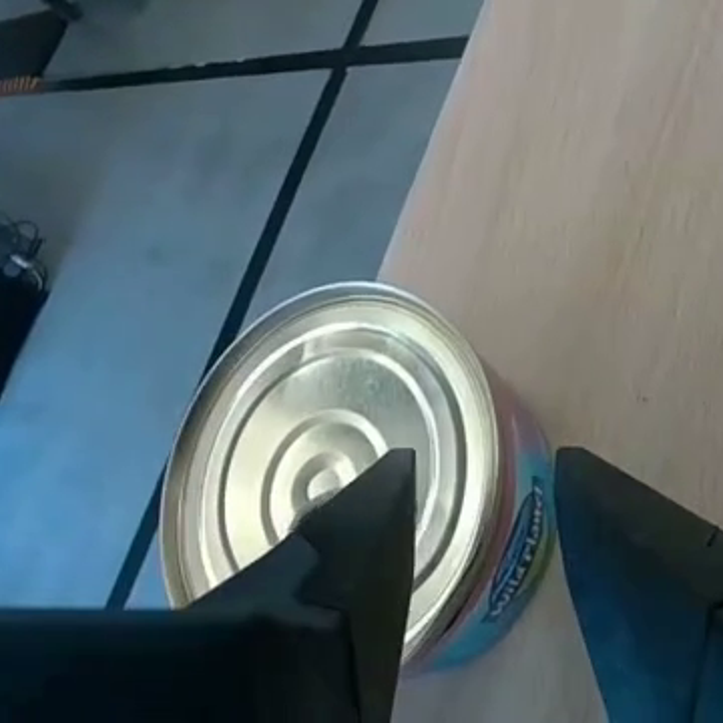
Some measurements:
Input: Sighting down the gripper, is the silver-lidded tuna can @ (352,378) within 1 cm of that line?
Output: No
Input: Is the gripper going to be short of the silver-lidded tuna can @ (352,378) even after moving 1 cm in the direction it points?
Output: Yes
